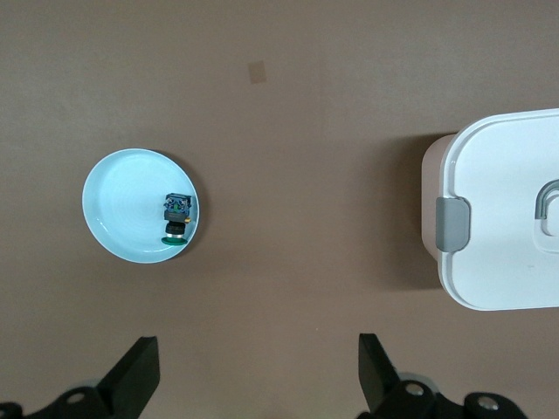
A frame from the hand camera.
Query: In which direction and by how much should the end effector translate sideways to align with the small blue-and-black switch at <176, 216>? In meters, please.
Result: From here, 0.152 m to the left.
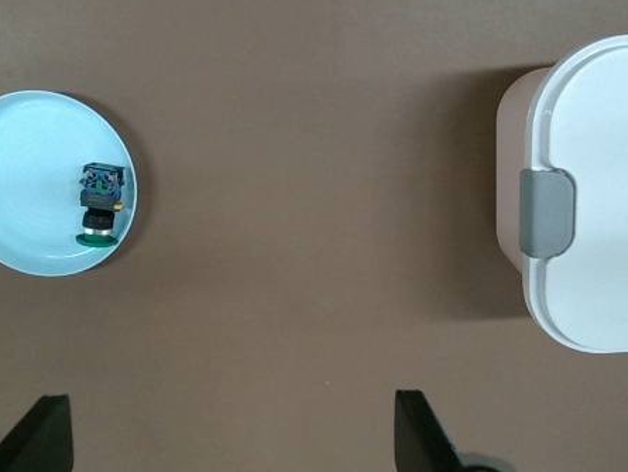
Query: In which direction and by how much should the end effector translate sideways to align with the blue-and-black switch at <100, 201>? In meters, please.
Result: From here, 0.152 m to the left.
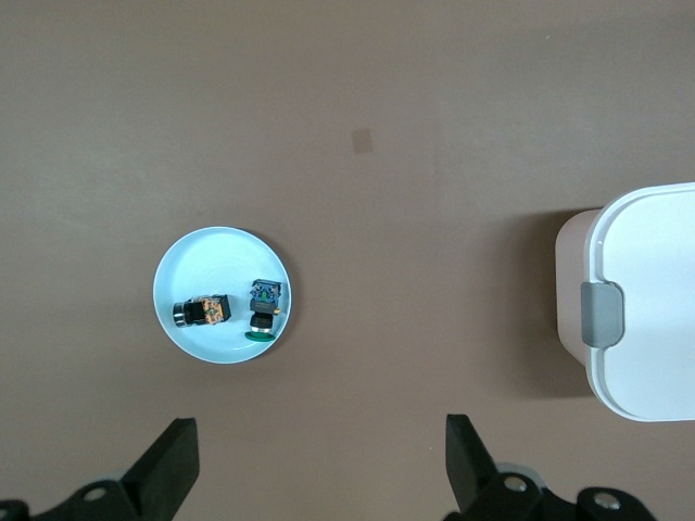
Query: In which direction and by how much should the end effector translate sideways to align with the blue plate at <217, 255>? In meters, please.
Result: From here, 0.170 m to the left.
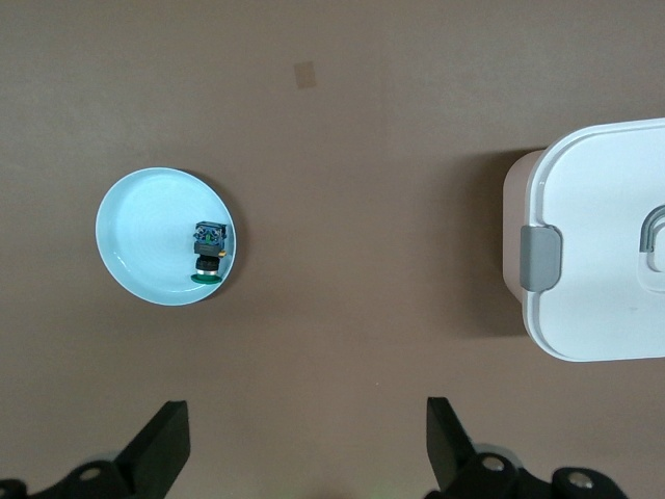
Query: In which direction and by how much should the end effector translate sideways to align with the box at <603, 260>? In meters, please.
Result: From here, 0.267 m to the right.
